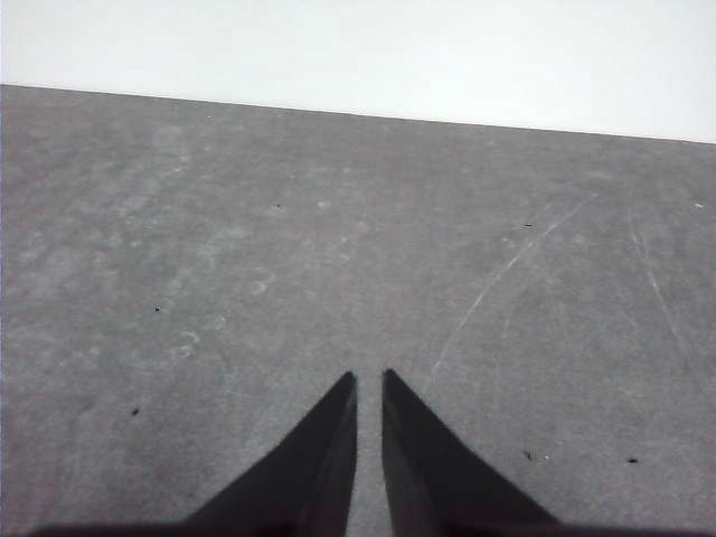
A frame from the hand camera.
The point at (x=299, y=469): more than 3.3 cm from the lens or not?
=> yep
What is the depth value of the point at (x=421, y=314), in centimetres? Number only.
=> 33.9
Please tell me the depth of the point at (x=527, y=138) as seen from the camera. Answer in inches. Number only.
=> 26.5
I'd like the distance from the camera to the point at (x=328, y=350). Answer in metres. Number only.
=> 0.303
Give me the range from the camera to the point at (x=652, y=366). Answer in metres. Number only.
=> 0.314
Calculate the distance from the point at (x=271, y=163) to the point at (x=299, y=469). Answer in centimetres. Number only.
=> 48.7
